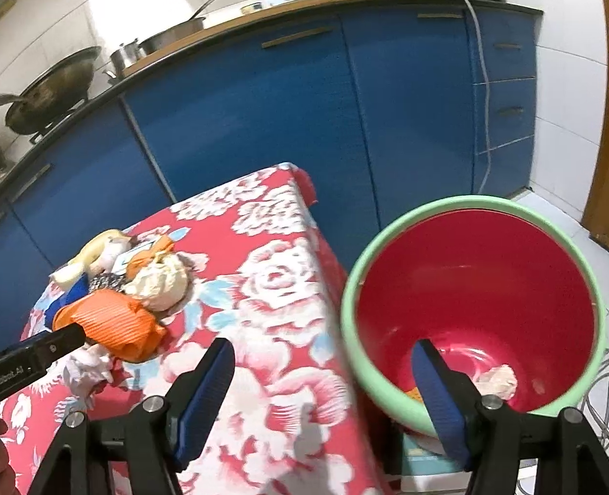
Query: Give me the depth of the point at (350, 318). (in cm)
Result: About 23.8 centimeters from the camera.
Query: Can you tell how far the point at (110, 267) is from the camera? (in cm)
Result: Estimated at 37.0 centimeters.
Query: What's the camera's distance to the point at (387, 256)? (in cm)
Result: 30.4 centimeters from the camera.
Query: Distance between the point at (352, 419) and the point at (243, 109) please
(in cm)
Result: The distance is about 58.2 centimeters.
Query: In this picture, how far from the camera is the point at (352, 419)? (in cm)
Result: The camera is 16.0 centimeters from the point at (352, 419).
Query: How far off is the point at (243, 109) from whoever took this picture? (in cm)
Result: Around 56.4 centimeters.
